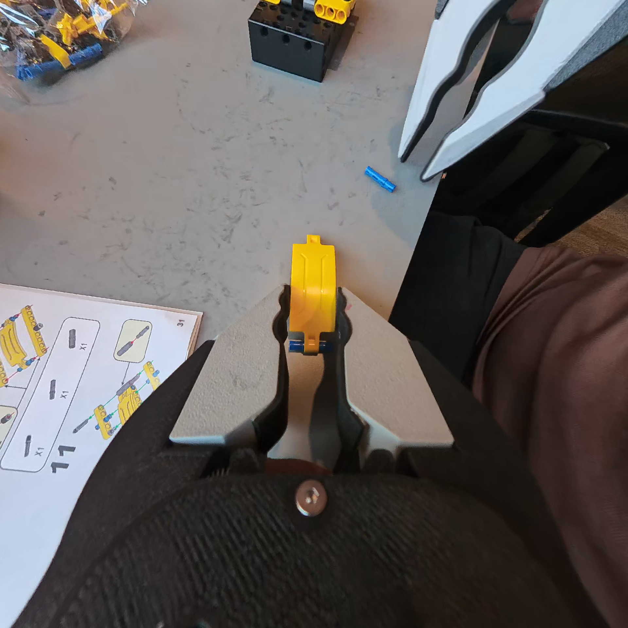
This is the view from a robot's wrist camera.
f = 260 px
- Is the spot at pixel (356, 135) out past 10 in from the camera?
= no
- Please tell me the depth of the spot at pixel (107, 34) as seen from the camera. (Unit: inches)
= 8
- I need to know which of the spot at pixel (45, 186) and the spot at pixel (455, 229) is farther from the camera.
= spot at pixel (455, 229)
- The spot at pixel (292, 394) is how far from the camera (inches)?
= 5
